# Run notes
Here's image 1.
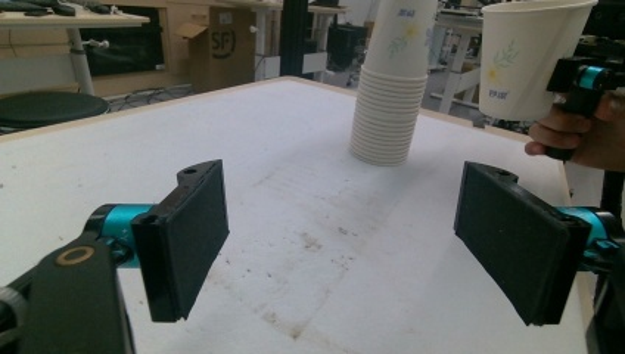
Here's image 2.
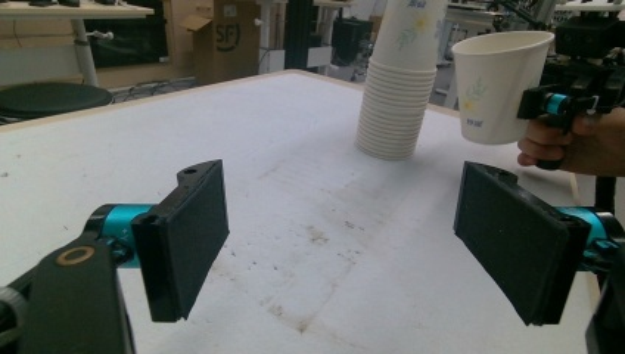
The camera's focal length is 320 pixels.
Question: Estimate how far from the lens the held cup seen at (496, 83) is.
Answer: 25.0 cm.

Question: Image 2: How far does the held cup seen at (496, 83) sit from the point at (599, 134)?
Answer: 15.1 cm.

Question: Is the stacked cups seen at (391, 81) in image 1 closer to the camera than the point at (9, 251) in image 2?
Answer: No.

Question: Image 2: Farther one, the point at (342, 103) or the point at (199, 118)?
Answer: The point at (342, 103).

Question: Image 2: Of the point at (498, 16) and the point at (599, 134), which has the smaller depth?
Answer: The point at (599, 134).

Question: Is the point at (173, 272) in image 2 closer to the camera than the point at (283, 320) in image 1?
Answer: Yes.

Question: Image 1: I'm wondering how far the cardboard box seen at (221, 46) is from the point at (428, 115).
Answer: 223.3 cm.

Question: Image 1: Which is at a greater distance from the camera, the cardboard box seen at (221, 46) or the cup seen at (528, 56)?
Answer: The cardboard box.

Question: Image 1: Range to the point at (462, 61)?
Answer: 241.3 cm.

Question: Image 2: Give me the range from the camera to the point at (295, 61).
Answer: 146.5 cm.

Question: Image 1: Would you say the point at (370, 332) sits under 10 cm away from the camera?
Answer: No.

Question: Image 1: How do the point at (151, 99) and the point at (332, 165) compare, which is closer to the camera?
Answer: The point at (332, 165).

